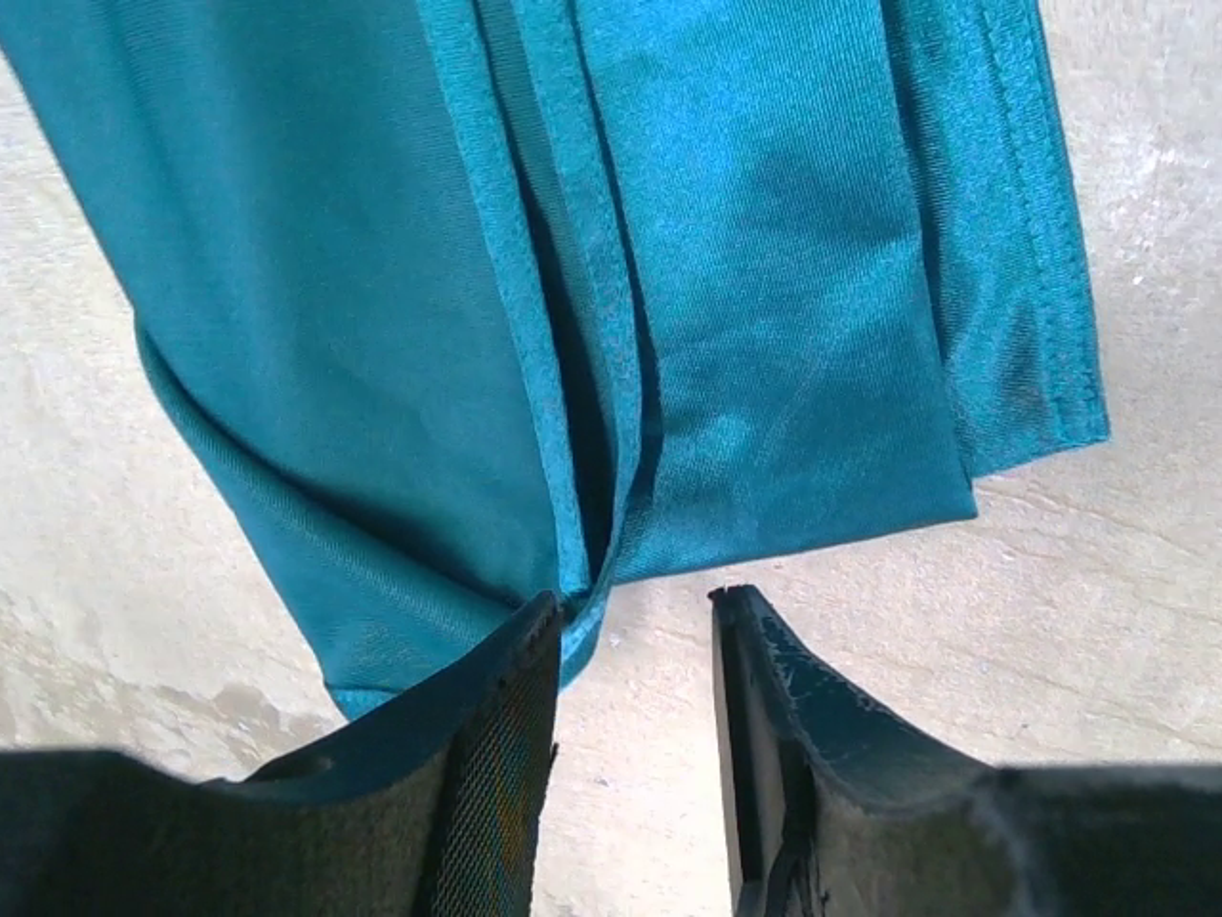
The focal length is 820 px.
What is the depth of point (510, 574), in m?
0.172
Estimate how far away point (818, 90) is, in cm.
12.4
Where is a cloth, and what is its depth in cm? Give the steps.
Location: (604, 276)
Endpoints: (144, 362), (1073, 202)
Size in the image = sqrt((1073 - 144)^2 + (362 - 202)^2) = 943 px
Actual size ≈ 17.5 cm
Distance from the camera = focal length * actual size / size in the image = 820 * 17.5 / 943 = 15.2 cm
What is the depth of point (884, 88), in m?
0.122
